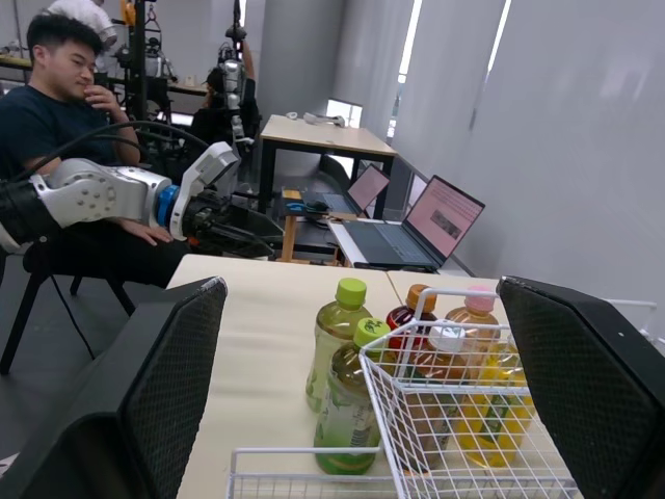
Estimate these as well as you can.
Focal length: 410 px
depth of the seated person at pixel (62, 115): 104.9 centimetres
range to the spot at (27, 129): 98.1 centimetres
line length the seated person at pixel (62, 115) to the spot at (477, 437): 119.3 centimetres
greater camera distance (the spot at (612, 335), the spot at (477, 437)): the spot at (477, 437)
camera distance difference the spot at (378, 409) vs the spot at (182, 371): 15.2 centimetres
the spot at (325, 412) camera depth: 39.5 centimetres
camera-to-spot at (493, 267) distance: 115.5 centimetres
